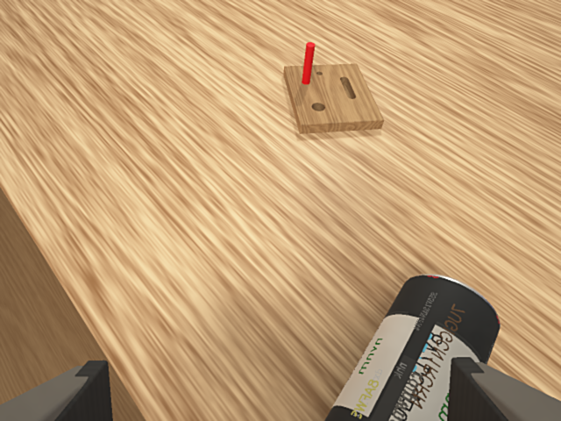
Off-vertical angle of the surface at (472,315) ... 75°
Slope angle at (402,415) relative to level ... 7°
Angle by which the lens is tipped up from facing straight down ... 37°
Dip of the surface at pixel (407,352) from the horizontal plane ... 27°
